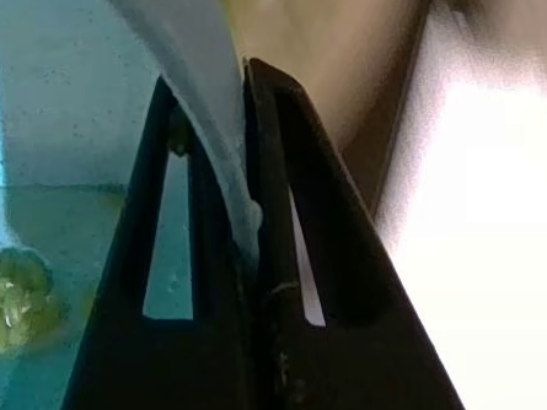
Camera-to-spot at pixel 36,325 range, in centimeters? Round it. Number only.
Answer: 16
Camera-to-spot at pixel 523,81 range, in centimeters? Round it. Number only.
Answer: 35
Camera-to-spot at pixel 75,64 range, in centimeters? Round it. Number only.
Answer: 14
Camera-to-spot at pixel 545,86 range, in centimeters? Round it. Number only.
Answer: 35
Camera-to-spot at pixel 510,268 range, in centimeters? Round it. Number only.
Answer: 36
